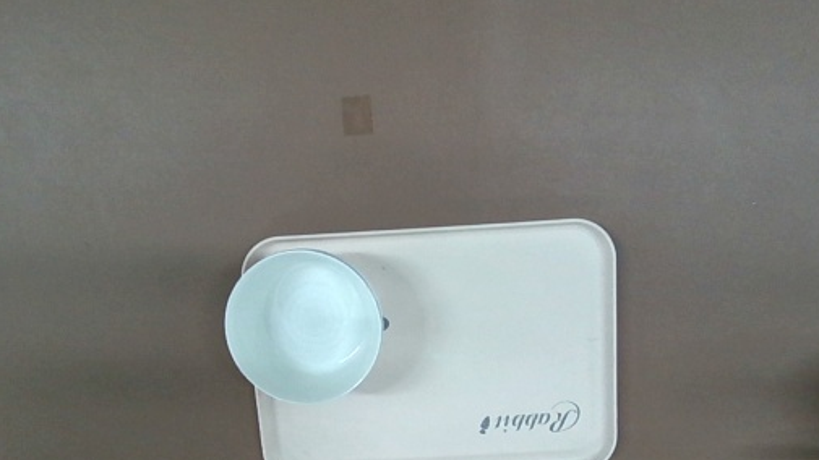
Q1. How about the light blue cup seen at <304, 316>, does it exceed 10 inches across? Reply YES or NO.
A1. NO

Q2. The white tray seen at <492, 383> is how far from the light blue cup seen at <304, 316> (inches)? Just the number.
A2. 6.6

